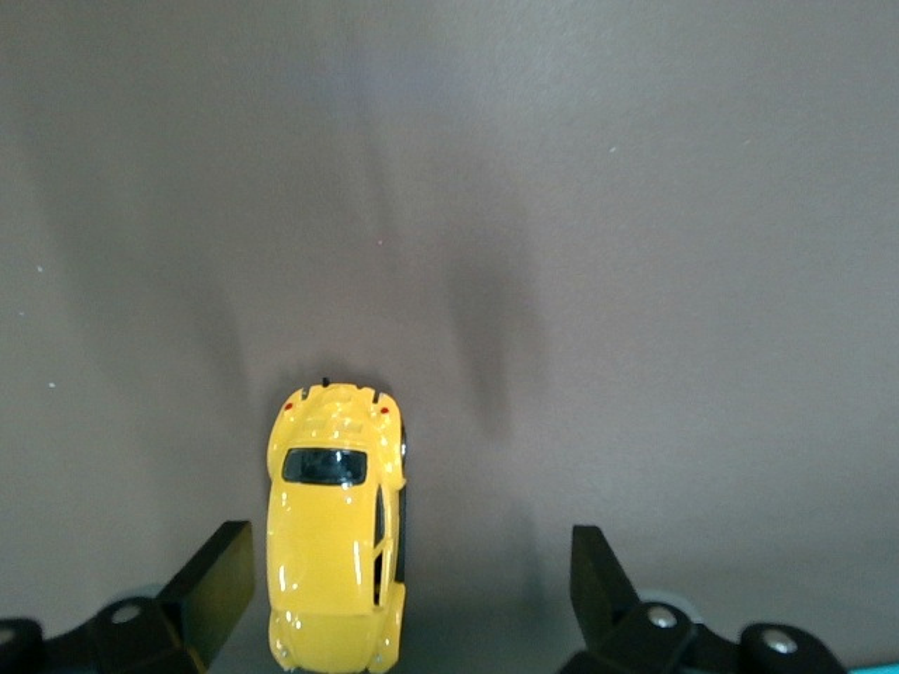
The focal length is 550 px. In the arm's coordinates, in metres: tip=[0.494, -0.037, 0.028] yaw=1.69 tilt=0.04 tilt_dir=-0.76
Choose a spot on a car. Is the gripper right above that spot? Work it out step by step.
Car: pixel (335, 527)
Where the gripper would land: (425, 487)
Gap right in the picture ≈ -0.025 m
Gap up in the picture ≈ 0.002 m
Picture right, in the arm's axes = (cos(yaw), sin(yaw)) = (cos(1.69), sin(1.69)) = (-0.119, 0.993)
Picture up, in the arm's axes = (-sin(yaw), cos(yaw)) = (-0.993, -0.119)
Move = gap right · picture right + gap up · picture up = -0.025 · (-0.119, 0.993) + 0.002 · (-0.993, -0.119) = (0.001, -0.025) m
Goal = tip + move = (0.494, -0.037) + (0.001, -0.025) = (0.495, -0.062) m
Distance to move = √(0.001² + (-0.025)²) = 0.025 m
Lined up (within 0.02 m)? 0.025 ≥ 0.02, so no
